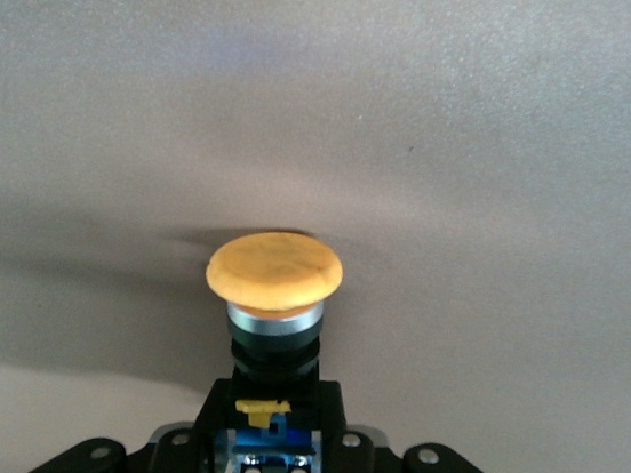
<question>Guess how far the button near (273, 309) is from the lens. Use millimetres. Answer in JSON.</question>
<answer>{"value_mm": 117}</answer>
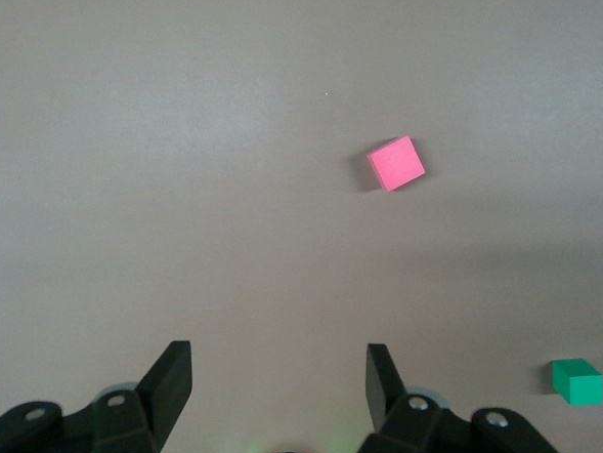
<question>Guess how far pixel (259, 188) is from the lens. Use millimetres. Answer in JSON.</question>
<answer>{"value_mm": 639}</answer>
